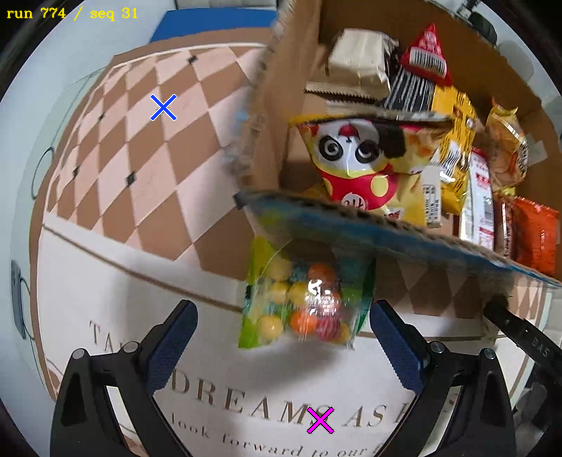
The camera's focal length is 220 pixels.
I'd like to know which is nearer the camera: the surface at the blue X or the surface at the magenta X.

The surface at the magenta X

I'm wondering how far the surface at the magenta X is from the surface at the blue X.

13.3 inches

